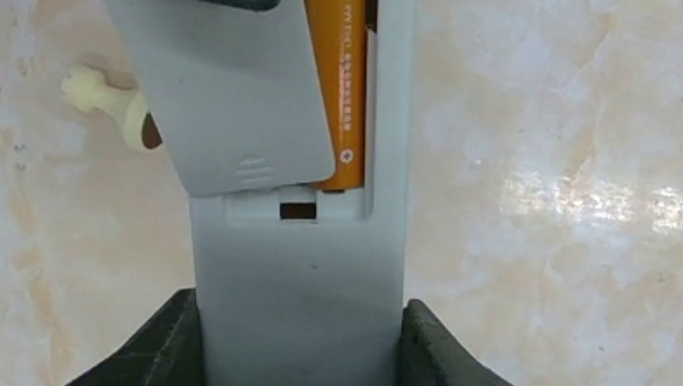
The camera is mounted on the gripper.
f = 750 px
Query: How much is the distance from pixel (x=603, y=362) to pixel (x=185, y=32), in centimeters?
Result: ~20.7 centimetres
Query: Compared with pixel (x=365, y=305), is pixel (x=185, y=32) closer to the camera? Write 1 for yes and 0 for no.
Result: 1
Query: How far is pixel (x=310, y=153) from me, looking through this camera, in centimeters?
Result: ~11.4 centimetres
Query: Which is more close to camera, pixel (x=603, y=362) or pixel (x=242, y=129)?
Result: pixel (x=242, y=129)
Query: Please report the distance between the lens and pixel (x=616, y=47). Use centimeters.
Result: ~24.6 centimetres
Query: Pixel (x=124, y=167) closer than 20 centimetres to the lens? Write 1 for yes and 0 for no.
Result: 0
